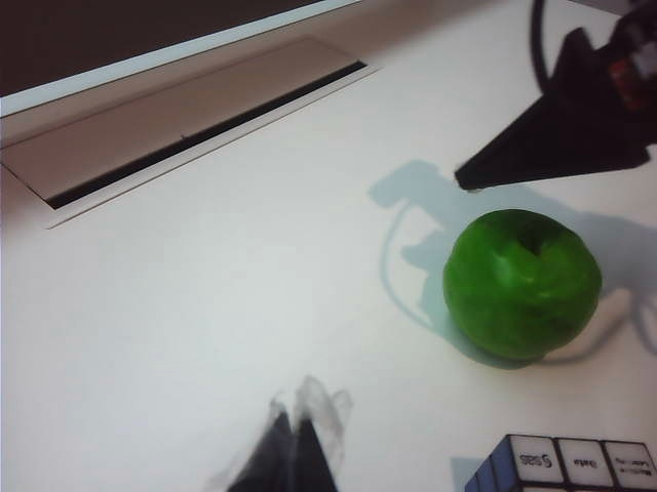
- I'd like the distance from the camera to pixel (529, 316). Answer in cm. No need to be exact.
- 23 cm
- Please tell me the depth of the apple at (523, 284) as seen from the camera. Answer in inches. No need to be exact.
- 9 in
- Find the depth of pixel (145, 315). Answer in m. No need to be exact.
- 0.27 m
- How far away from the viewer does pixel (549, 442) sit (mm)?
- 179 mm
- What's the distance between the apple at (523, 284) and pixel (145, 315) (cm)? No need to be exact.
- 21 cm
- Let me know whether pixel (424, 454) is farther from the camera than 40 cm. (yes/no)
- No
